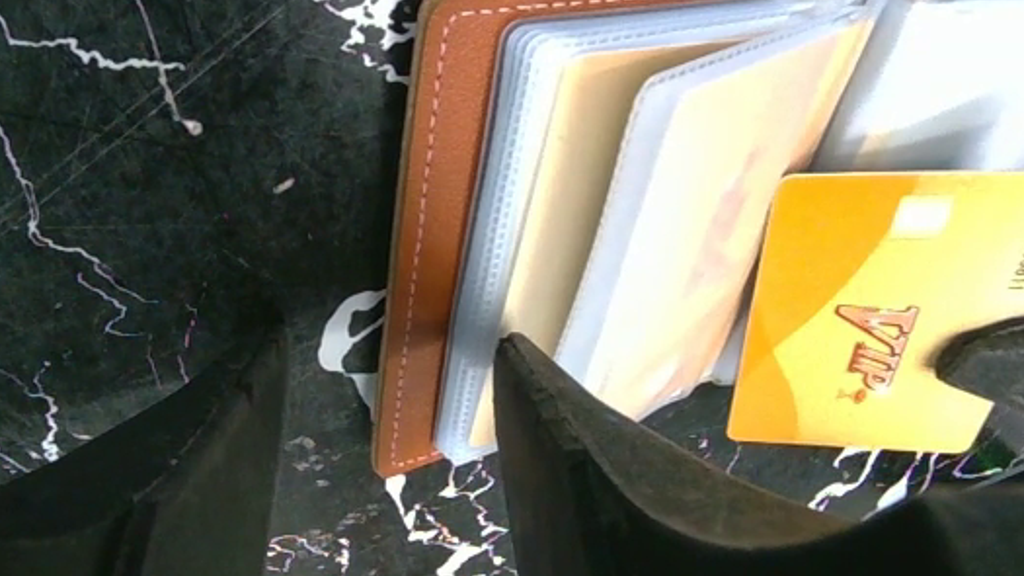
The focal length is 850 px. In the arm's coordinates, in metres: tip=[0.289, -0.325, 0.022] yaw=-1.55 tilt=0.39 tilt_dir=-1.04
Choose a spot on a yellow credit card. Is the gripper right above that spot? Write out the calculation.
Yellow credit card: pixel (905, 256)
Where the gripper would land: (385, 344)
Offset right in the image: about 0.099 m
Offset up in the image: about 0.006 m
Image right, in the arm's axes = (cos(yaw), sin(yaw)) = (cos(-1.55), sin(-1.55)) = (0.021, -1.000)
Image up, in the arm's axes = (-sin(yaw), cos(yaw)) = (1.000, 0.021)
Move = offset right * image right + offset up * image up = 0.099 * (0.021, -1.000) + 0.006 * (1.000, 0.021) = (0.008, -0.099) m
New position = tip + move = (0.289, -0.325) + (0.008, -0.099) = (0.297, -0.424) m
Length of the move = sqrt(0.008^2 + (-0.099)^2) = 0.099 m
Lined up (within 0.02 m)? 0.099 >= 0.02, so no
